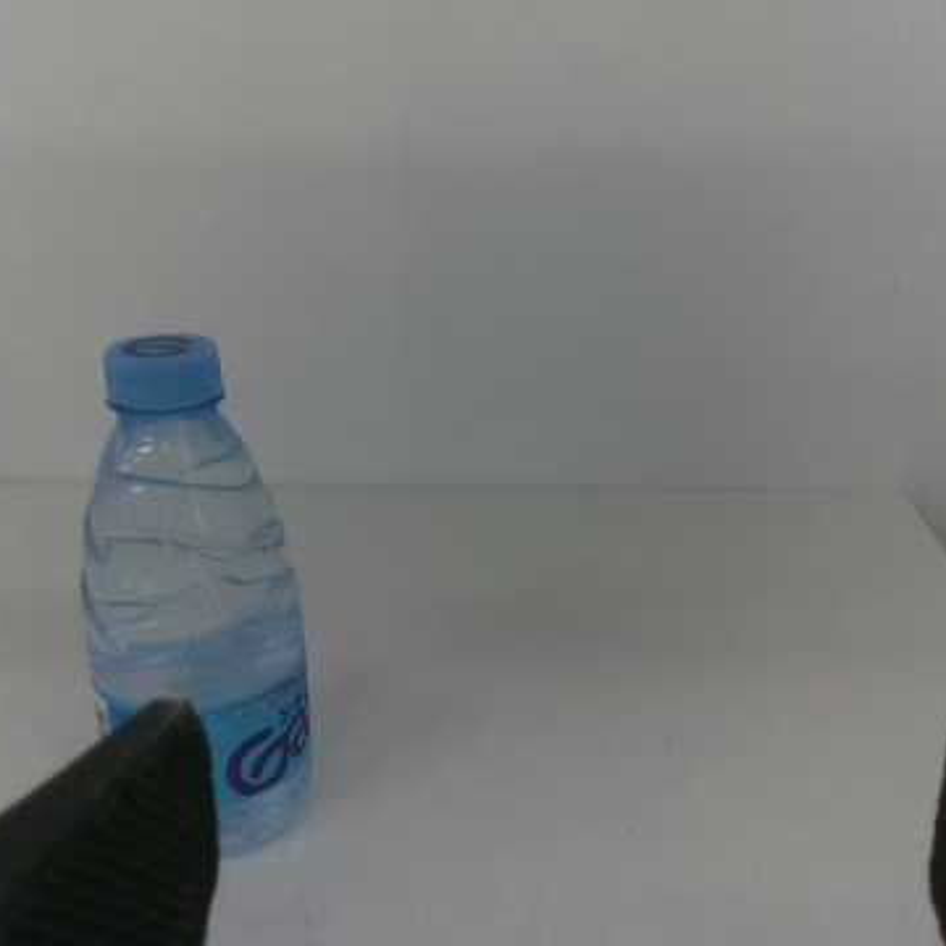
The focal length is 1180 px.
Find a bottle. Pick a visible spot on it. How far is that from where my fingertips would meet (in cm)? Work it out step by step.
Where the fingertips would meet: at (570, 800), depth ≈ 11.9 cm
Bottle: at (190, 582), depth ≈ 34.3 cm
Forward = object depth − fingertip depth = 34.3 − 11.9 = 22.4 cm
Right of the fingertips ≈ -9.6 cm
Down from the fingertips ≈ -0.3 cm
Total distance = √(forward² + right² + down²) = √(22.4² + (-9.6)² + (-0.3)²) = 24.4 cm
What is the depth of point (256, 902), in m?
0.362
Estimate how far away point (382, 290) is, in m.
0.603
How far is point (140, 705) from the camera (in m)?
0.352
